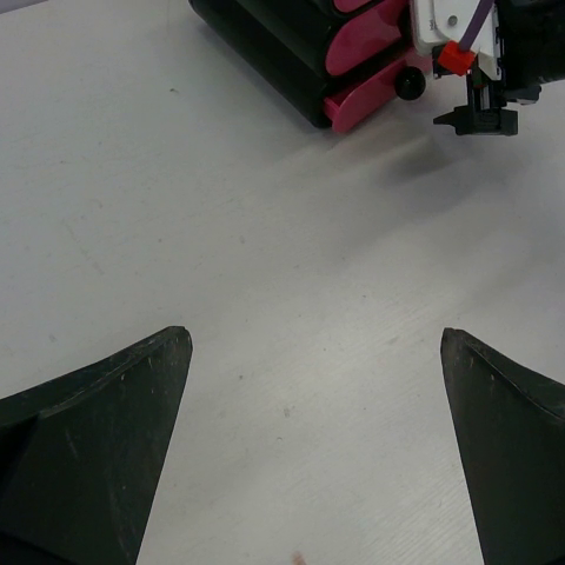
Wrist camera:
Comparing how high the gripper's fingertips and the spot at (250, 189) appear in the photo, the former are lower.
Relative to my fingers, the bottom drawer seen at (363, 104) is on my right.
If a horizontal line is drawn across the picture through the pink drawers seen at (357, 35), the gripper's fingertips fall below it.
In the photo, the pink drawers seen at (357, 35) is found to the right of the gripper.
